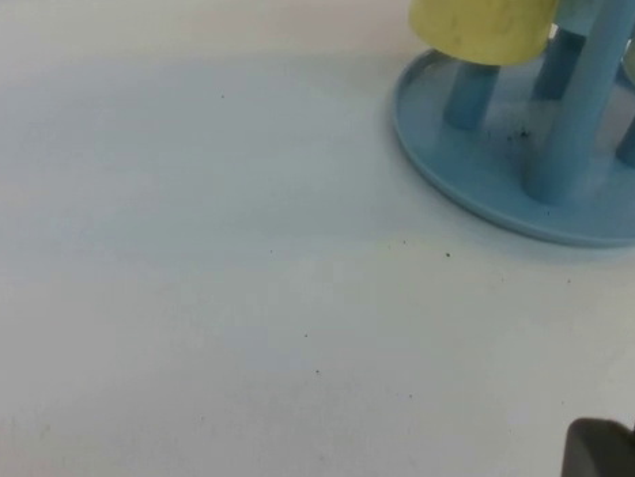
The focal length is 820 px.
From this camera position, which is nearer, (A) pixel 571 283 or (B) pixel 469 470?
(B) pixel 469 470

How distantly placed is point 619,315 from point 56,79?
338mm

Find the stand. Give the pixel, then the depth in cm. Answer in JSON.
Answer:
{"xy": [475, 166], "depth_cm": 46.4}

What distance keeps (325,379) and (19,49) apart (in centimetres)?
29.7

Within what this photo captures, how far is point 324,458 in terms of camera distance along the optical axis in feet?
1.06

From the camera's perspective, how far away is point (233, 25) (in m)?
0.55

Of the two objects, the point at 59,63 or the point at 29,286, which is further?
the point at 59,63

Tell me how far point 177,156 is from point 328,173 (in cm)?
8.3

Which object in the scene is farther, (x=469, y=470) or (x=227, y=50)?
(x=227, y=50)

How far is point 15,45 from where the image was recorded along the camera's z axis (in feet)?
1.66

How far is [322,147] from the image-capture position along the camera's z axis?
469 millimetres

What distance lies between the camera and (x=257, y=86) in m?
0.51

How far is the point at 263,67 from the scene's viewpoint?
520 millimetres

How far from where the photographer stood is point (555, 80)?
50.2 centimetres

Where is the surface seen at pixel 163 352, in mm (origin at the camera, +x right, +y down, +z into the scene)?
(-67, 50, 353)

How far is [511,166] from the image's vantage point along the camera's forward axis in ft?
1.54

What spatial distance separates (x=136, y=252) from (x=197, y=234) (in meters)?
0.03

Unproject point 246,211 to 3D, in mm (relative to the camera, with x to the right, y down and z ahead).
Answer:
(-36, -14, 423)
